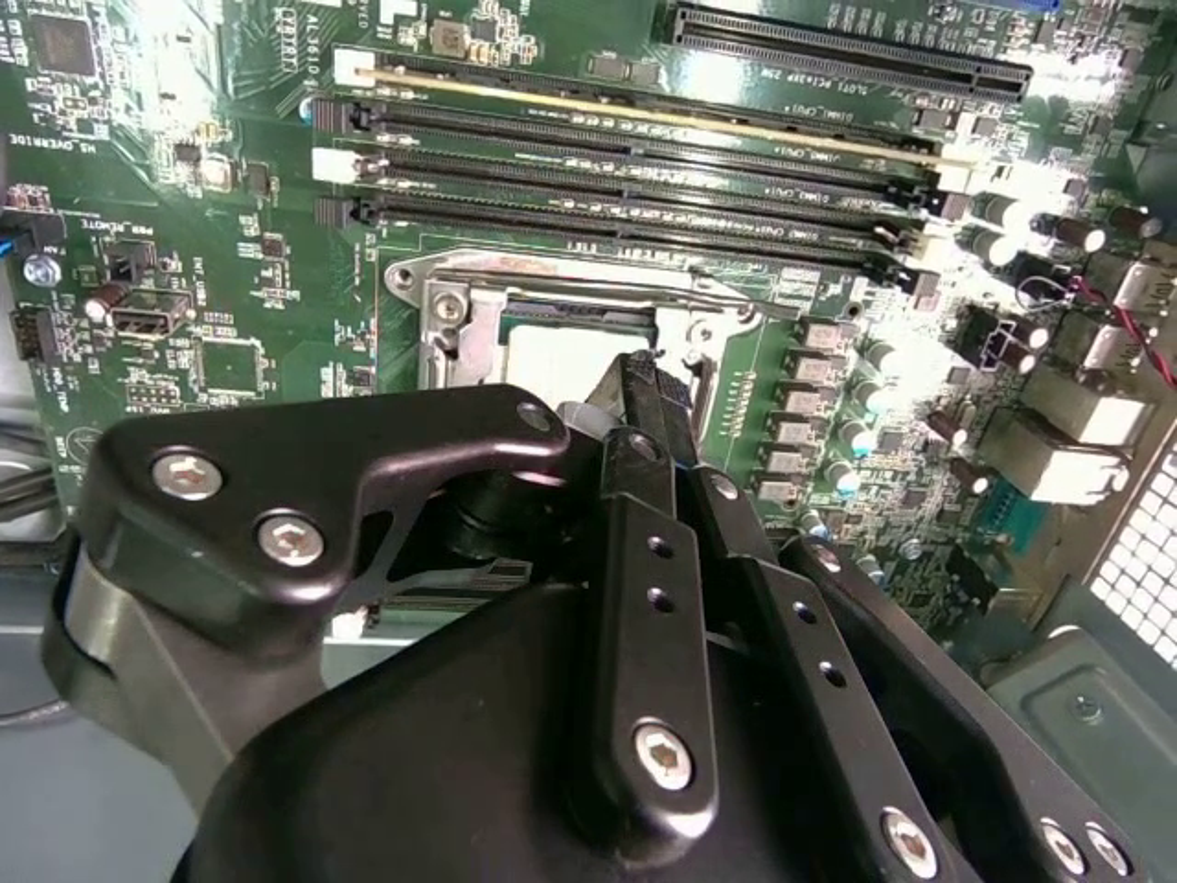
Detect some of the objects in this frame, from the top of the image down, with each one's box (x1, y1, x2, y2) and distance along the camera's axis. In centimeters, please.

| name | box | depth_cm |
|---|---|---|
| green motherboard | [0, 0, 1177, 625] | 17.6 |
| black expansion slot | [671, 4, 1034, 103] | 16.4 |
| black expansion slot | [313, 97, 943, 213] | 15.3 |
| black expansion slot | [362, 153, 918, 250] | 19.3 |
| black expansion slot | [314, 195, 938, 294] | 16.2 |
| silver capacitor | [984, 195, 1037, 234] | 19.3 |
| silver capacitor | [971, 230, 1021, 269] | 19.5 |
| silver capacitor | [864, 340, 901, 377] | 20.9 |
| silver capacitor | [853, 379, 894, 416] | 21.4 |
| silver capacitor | [839, 419, 877, 458] | 22.0 |
| silver capacitor | [824, 458, 861, 499] | 22.8 |
| silver capacitor | [798, 510, 831, 539] | 23.9 |

